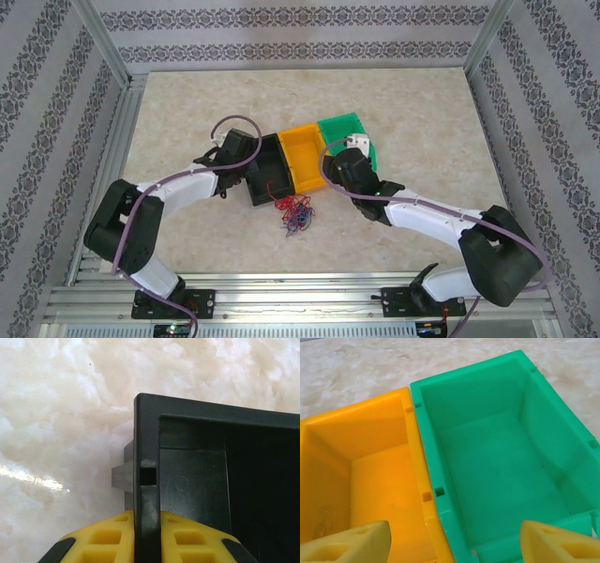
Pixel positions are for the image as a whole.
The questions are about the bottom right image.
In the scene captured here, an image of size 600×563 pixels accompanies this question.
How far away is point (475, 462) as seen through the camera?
23.4 cm

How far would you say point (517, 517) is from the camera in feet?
0.642

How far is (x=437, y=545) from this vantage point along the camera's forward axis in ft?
0.455

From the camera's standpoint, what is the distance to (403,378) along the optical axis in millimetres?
344

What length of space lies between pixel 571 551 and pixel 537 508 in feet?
0.440

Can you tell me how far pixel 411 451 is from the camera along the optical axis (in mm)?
169

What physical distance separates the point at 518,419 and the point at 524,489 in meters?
0.091

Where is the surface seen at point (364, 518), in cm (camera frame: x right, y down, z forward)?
(-9.4, 7.5, 22.4)

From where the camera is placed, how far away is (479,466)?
0.757 ft

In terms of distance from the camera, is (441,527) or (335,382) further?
(335,382)

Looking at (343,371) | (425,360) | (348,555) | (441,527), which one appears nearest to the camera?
(348,555)

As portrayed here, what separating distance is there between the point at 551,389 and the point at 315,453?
23.3 cm

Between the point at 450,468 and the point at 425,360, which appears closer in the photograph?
the point at 450,468

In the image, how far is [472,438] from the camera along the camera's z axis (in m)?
0.251

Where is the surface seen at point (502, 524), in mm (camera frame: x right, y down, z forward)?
(51, 72, 195)

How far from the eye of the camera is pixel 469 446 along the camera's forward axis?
246 mm

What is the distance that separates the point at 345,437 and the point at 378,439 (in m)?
0.036
